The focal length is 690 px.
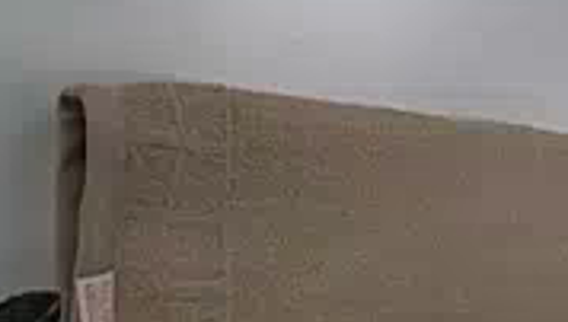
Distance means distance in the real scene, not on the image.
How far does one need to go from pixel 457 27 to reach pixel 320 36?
12.1 centimetres

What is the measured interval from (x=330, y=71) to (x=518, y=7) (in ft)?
0.675

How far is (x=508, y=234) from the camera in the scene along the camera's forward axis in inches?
16.21

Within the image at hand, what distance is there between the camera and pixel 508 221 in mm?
416

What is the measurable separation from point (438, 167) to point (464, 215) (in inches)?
1.23

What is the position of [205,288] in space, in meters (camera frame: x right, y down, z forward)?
(-0.032, 0.053, 0.297)

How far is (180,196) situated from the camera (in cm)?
30.0

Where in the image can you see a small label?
[97, 314]

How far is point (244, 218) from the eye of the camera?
0.315 m

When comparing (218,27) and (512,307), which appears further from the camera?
(512,307)

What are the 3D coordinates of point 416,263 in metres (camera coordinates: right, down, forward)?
(0.071, 0.053, 0.365)

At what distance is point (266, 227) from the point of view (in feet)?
1.054

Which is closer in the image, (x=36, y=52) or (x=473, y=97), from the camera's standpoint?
(x=36, y=52)

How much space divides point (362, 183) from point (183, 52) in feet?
0.370

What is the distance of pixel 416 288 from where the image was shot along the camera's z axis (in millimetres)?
360

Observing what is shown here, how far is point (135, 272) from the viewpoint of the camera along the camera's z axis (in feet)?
0.923

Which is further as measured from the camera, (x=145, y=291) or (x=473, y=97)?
(x=473, y=97)

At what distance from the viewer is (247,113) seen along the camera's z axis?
33.5 cm
